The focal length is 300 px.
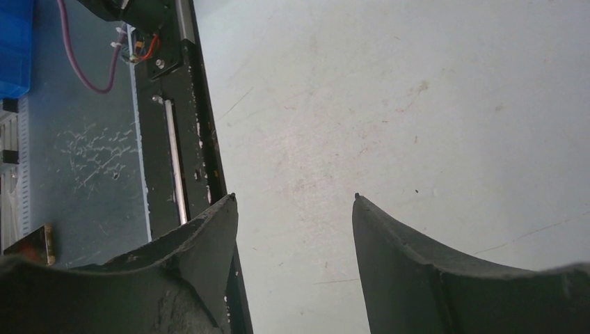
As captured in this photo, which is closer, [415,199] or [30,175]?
[415,199]

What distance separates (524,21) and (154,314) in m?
0.362

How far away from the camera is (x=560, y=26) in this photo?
0.866 ft

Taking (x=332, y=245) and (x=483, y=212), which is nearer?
(x=483, y=212)

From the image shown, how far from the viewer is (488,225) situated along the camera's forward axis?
0.889 feet

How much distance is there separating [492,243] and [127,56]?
59.7 cm

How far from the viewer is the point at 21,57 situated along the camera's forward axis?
0.646 metres

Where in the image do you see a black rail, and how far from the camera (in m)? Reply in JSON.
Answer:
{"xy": [177, 102], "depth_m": 0.458}

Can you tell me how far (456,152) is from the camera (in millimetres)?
289

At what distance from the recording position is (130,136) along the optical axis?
49.4cm

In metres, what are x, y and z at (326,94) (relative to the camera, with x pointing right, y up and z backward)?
(0.034, 0.085, -0.354)

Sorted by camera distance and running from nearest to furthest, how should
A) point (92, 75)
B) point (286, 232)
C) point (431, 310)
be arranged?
point (431, 310), point (286, 232), point (92, 75)

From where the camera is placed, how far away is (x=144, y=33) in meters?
0.480

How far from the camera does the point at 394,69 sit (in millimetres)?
323

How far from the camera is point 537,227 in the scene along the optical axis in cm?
25.5

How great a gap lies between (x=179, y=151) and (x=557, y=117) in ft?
1.453

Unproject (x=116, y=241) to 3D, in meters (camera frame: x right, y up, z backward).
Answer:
(-0.294, -0.120, -0.483)

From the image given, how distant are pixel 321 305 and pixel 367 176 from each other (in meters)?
0.151
